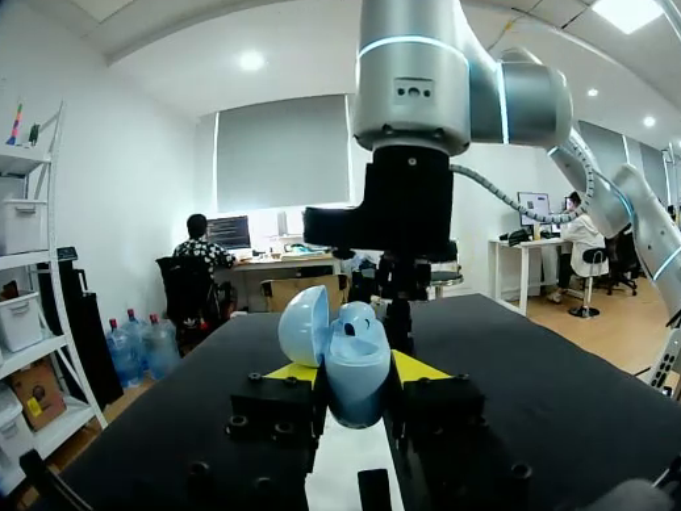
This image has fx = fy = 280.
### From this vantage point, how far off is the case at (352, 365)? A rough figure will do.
0.1 metres.

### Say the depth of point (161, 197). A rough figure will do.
2.3 metres.

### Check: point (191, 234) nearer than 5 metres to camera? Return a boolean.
True

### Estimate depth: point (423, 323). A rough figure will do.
0.5 metres.

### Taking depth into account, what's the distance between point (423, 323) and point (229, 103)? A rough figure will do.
3.2 metres.

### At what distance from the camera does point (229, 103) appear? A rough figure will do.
2.6 metres.

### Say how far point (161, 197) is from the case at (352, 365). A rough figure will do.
2.9 metres.

